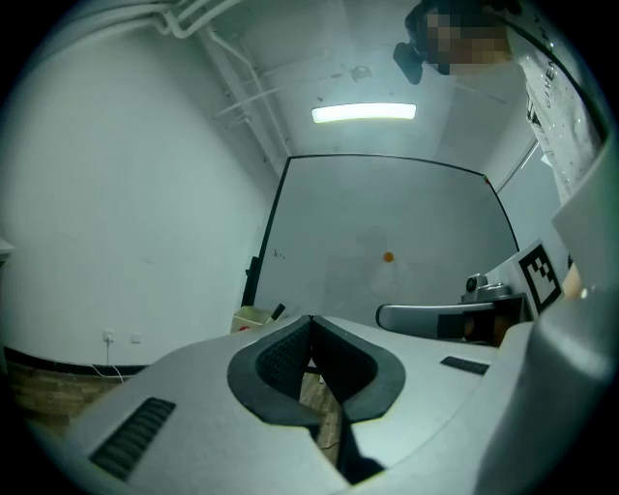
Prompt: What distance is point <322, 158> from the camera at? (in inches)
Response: around 27 in

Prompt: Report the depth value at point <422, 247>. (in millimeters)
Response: around 444 mm

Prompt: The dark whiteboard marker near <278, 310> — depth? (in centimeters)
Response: around 34 cm

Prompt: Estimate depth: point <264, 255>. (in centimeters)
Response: around 52 cm

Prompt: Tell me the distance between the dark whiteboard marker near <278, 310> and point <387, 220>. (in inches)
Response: around 19 in

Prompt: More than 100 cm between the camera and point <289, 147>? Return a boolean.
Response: true

